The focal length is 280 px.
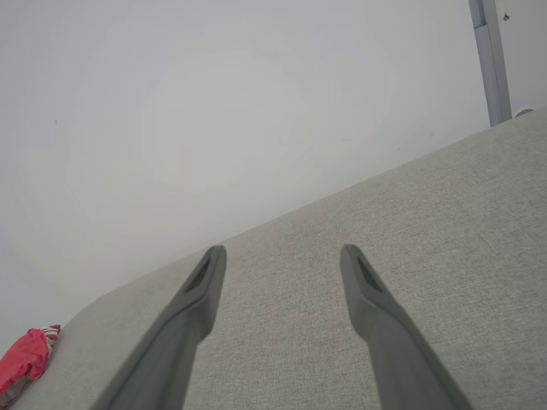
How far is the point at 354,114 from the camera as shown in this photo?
0.55 meters

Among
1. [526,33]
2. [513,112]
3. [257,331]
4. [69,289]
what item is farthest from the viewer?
[69,289]

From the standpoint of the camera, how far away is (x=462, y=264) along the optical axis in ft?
0.72

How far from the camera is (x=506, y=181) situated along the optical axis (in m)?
0.27

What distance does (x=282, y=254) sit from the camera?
14.07 inches

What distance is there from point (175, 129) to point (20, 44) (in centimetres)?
32.0

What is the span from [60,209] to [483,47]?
989 millimetres

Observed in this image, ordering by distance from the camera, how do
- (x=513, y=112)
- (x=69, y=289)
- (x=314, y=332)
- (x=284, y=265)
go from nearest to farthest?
(x=314, y=332) < (x=284, y=265) < (x=513, y=112) < (x=69, y=289)

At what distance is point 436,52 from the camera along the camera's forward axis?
486mm

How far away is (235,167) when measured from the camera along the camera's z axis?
0.61 metres

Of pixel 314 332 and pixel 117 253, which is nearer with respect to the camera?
pixel 314 332

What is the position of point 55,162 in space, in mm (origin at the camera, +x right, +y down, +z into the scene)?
(-497, -96, 649)

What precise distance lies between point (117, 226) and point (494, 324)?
767mm

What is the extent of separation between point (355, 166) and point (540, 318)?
0.45 meters

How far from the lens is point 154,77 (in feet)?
1.79

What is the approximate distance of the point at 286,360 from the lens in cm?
22.7

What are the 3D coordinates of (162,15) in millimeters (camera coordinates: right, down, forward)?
(-188, -320, 499)

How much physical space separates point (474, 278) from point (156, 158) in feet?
1.97

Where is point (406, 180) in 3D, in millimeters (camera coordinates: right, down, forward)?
(173, -32, 366)

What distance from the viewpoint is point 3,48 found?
21.47 inches

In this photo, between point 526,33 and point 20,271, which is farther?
point 20,271

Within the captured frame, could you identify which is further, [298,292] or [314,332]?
[298,292]

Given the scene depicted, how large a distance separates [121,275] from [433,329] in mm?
829
